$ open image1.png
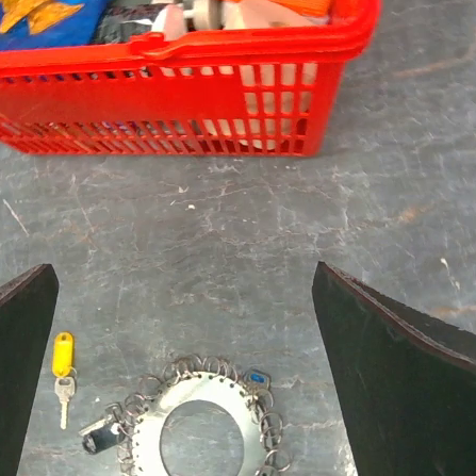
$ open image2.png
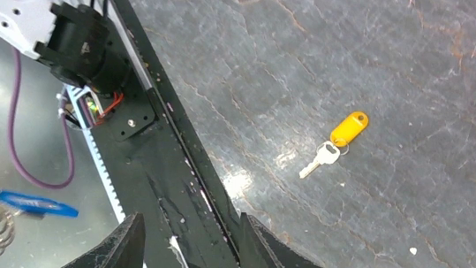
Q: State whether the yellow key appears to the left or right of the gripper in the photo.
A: Right.
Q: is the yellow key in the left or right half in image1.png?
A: Left.
